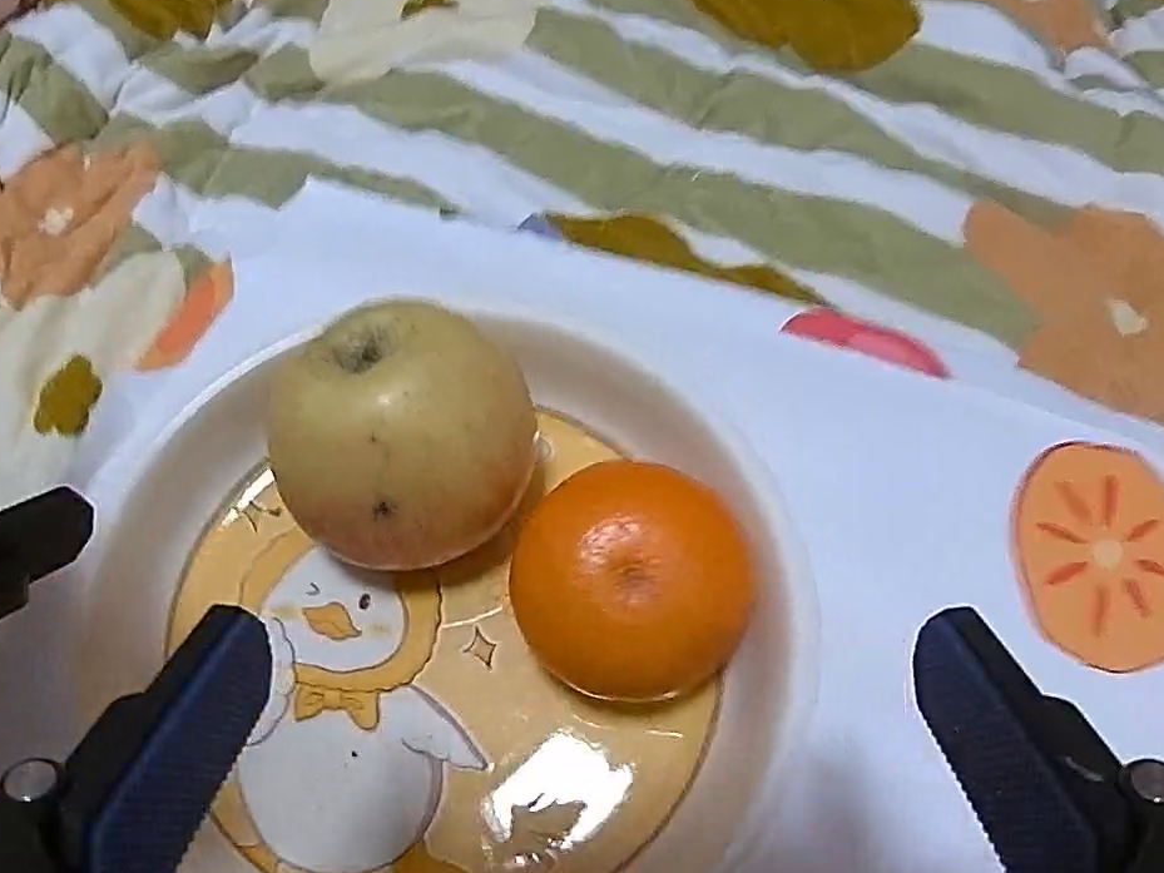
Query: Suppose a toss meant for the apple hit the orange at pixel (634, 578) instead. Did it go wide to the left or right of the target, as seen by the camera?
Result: right
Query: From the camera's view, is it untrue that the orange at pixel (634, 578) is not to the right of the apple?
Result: yes
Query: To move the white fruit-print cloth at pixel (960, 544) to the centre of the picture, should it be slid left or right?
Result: left
